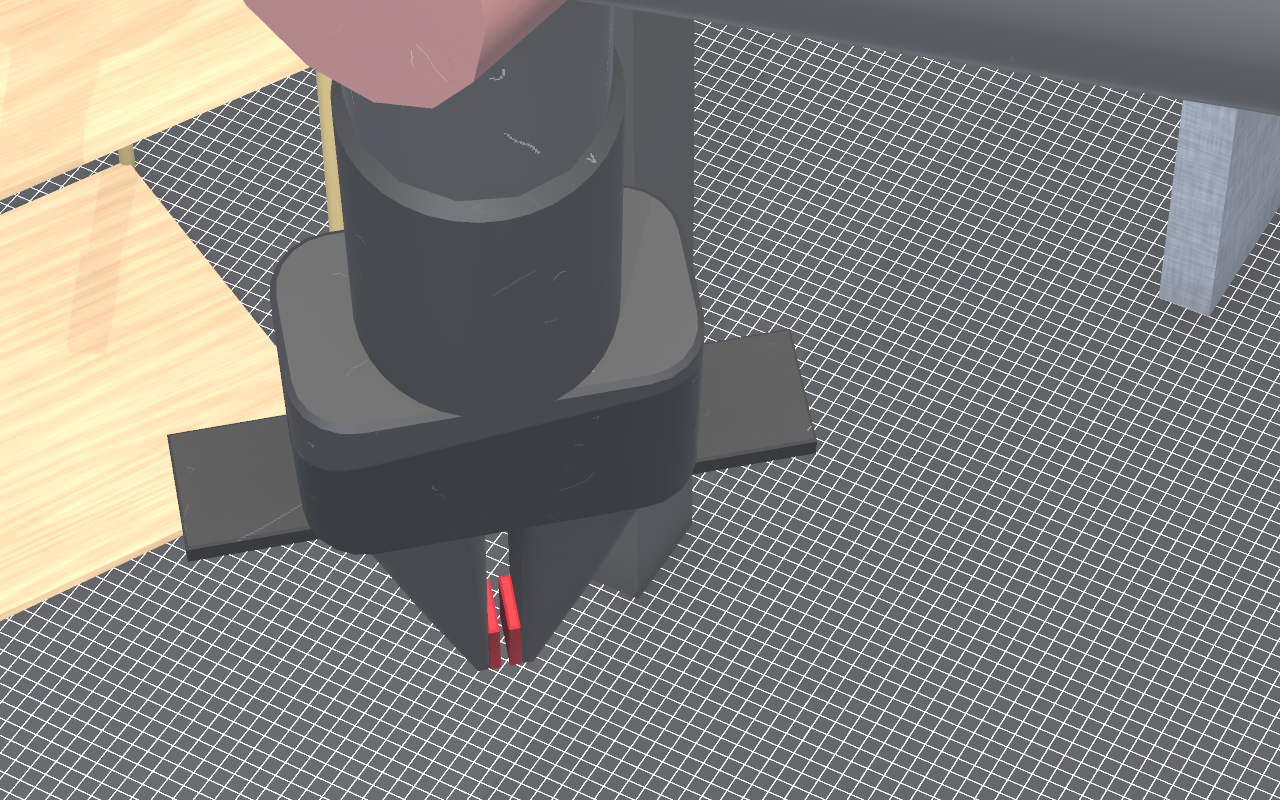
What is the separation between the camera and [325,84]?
216.4 centimetres

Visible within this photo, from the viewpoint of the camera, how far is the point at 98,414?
2.40 m

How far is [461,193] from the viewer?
0.64m

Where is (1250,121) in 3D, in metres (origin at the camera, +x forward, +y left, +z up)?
(2.360, -0.343, 0.156)

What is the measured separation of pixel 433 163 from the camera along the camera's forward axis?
0.63 m

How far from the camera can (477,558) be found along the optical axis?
30.60 inches

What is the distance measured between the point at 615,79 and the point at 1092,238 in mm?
1866

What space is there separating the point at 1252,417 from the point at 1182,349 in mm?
64

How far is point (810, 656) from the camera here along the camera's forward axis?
2.28 metres

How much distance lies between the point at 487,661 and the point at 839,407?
1.57 metres

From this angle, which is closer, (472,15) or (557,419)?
(472,15)

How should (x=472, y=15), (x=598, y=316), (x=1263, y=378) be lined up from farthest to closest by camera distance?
(x=1263, y=378)
(x=598, y=316)
(x=472, y=15)

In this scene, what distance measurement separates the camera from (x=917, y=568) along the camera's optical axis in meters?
2.32

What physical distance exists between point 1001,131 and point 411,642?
526 mm

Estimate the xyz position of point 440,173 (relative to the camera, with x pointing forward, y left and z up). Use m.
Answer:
(0.631, 0.030, 0.034)

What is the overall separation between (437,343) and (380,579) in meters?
1.65

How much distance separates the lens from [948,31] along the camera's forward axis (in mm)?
532

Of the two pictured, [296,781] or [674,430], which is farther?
[296,781]

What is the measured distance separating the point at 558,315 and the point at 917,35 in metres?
0.15

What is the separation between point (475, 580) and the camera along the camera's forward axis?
2.583 ft

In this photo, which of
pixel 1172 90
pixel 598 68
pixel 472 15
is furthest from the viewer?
pixel 598 68

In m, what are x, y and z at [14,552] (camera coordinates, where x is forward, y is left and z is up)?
(2.328, 0.347, -0.085)

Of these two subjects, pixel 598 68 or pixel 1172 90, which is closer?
pixel 1172 90
